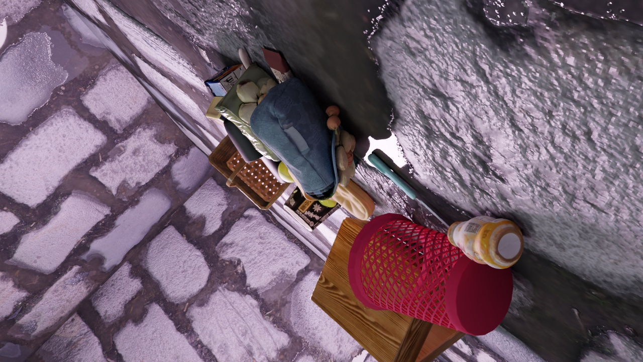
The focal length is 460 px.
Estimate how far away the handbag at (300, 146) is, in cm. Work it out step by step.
Edges: (263, 98), (338, 183)
Real span ≈ 18.1 cm
Span in the image = √((338 - 263)² + (183 - 98)²) = 113 px
Distance = focal length · real span / span in the image = 460 · 18.1 / 113 = 73.7 cm
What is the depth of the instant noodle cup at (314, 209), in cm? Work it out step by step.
Edges: (292, 192), (326, 219)
Real span ≈ 11.6 cm
Span in the image = √((326 - 292)² + (219 - 192)²) = 43 px
Distance = focal length · real span / span in the image = 460 · 11.6 / 43 = 124.1 cm
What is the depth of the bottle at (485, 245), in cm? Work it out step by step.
Edges: (447, 230), (523, 248)
Real span ≈ 10.3 cm
Span in the image = √((523 - 447)² + (248 - 230)²) = 78 px
Distance = focal length · real span / span in the image = 460 · 10.3 / 78 = 60.7 cm
